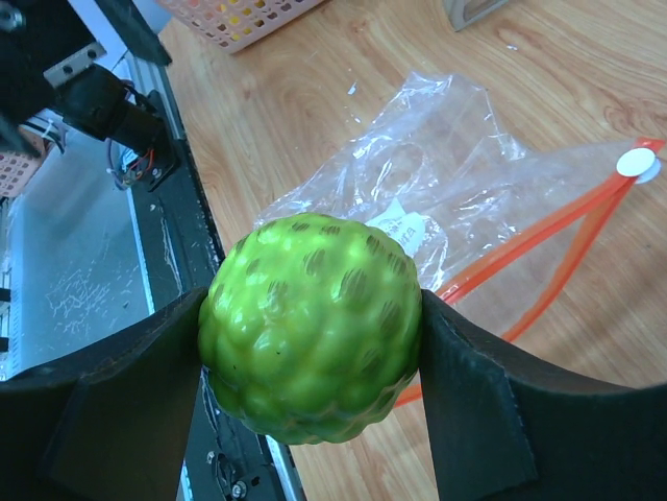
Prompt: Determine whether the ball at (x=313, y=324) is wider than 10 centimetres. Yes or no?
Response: No

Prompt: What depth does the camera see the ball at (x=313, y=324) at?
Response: 104 millimetres

